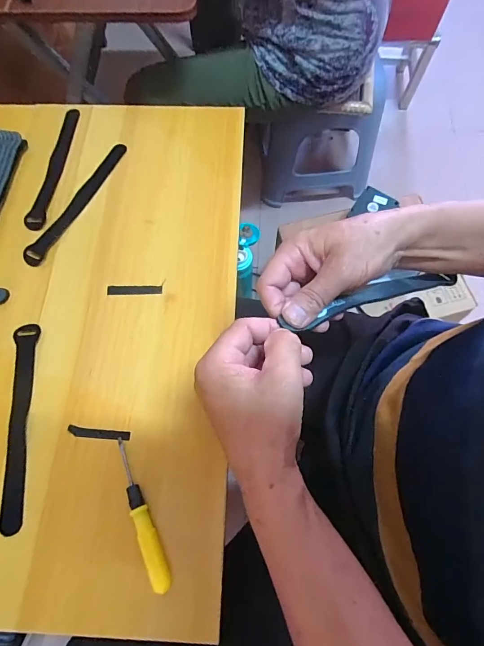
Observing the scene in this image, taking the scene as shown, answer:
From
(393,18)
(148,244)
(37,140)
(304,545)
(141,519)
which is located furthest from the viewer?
(393,18)

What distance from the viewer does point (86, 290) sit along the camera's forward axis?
405 millimetres

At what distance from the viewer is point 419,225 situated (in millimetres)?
284

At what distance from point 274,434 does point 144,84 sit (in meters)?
0.693

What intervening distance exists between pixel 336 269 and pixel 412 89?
121.4cm

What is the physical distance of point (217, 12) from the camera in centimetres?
68.0

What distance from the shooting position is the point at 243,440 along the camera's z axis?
232 millimetres

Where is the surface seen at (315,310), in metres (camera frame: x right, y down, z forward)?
(0.058, -0.010, 0.284)

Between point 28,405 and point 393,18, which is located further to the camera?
point 393,18

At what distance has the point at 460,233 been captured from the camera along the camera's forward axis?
0.299m

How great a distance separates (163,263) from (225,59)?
49.7cm

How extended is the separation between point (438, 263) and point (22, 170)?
50.6cm

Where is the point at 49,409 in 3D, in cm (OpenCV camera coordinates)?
(-19.1, 8.5, 35.8)

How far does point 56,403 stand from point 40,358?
5.3cm

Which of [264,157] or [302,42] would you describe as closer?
[302,42]

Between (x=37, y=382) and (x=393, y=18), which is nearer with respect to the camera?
(x=37, y=382)

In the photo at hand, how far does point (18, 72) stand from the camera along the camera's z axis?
688mm

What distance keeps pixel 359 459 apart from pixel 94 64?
2.807 feet

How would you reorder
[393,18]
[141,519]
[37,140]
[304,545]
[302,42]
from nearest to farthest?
[304,545] < [141,519] < [37,140] < [302,42] < [393,18]

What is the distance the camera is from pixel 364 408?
0.424 meters

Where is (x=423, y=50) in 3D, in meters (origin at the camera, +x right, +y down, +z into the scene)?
(0.515, -0.772, 1.022)

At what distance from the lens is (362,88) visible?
0.739 m

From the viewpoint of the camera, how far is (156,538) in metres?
0.307
